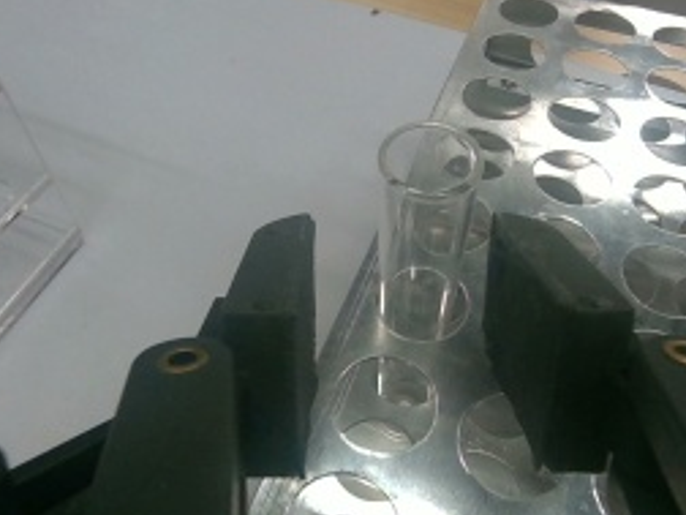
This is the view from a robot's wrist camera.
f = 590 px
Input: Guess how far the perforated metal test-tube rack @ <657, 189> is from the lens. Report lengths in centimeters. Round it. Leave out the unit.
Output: 14
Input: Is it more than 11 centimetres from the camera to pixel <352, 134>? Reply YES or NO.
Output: YES.
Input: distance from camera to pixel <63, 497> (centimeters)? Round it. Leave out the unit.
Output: 6
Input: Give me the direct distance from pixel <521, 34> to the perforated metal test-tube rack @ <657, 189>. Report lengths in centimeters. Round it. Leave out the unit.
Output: 7
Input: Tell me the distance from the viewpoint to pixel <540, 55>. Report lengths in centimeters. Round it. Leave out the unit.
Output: 17
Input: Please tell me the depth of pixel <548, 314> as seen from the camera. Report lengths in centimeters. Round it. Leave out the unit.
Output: 8
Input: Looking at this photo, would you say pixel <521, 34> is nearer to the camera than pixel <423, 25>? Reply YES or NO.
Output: YES.
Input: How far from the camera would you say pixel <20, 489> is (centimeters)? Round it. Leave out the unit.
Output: 6
